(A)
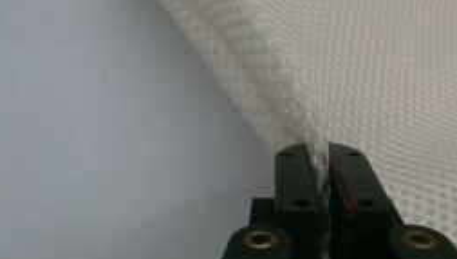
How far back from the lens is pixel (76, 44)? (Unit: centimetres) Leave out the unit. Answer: 19.7
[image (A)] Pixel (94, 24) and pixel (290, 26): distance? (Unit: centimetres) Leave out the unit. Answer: 9.6
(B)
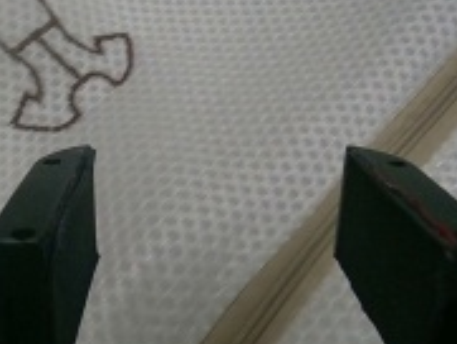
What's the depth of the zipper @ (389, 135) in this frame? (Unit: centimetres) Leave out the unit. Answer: 17.8
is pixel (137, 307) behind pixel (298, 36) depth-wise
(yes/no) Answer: No
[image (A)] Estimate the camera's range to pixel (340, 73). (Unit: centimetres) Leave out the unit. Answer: 17.5
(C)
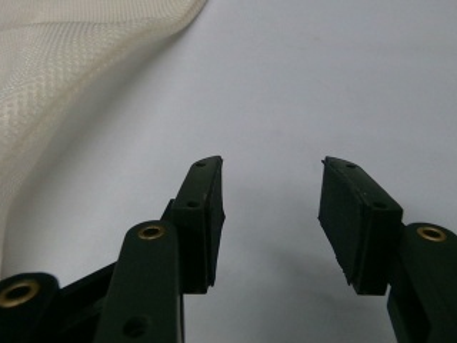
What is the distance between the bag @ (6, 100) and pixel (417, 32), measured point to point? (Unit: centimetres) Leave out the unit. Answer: 24.6
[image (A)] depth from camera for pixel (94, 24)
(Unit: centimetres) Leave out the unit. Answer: 20.4
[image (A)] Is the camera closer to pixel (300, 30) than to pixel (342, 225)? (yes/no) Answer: No
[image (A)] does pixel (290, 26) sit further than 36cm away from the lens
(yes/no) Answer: No
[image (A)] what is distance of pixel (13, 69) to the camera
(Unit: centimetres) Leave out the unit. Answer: 18.8
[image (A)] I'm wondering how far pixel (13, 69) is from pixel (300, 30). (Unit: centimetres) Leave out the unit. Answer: 13.1
